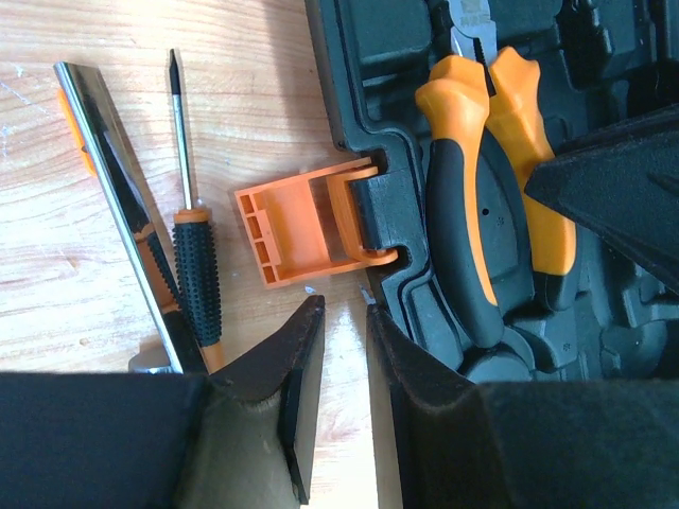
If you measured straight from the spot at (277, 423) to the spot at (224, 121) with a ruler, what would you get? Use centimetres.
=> It's about 11.1 cm.
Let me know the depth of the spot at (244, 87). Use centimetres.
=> Around 14.1 cm.
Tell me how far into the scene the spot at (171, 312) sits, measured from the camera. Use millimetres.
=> I'd say 132 mm.
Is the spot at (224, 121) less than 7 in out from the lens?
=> yes
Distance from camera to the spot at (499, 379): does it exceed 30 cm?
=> no
